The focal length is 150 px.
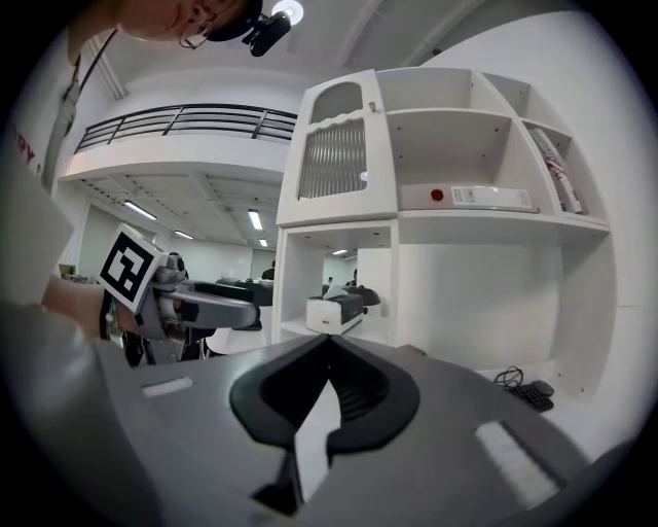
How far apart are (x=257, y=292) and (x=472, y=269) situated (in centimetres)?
113.5

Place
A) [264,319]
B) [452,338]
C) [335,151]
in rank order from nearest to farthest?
[335,151] < [452,338] < [264,319]

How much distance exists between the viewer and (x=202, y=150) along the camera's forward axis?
134.8 centimetres

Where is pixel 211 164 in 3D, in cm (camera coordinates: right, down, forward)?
(-144.7, -117.1, 142.7)

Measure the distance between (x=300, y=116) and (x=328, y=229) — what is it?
0.460 meters

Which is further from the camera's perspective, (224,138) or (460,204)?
(224,138)

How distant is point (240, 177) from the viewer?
200.4 cm

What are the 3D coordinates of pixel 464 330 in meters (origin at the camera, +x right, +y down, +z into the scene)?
(0.645, 0.340, 0.575)

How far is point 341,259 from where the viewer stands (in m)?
5.668

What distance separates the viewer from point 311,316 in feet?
1.073

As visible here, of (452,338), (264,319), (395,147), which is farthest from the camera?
(264,319)

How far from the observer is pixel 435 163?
0.454m

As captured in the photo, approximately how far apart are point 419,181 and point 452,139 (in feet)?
0.696

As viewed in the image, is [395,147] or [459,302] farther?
[459,302]

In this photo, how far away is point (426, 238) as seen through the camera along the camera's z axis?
392mm

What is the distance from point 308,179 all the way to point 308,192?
43 mm

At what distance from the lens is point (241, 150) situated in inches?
58.89

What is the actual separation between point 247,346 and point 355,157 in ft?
3.254

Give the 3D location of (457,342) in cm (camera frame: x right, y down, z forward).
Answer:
(62.6, 40.5, 59.1)

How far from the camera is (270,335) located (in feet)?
2.674

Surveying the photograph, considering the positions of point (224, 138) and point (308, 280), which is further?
point (224, 138)

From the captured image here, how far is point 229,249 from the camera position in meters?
4.488

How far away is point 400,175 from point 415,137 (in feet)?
0.639
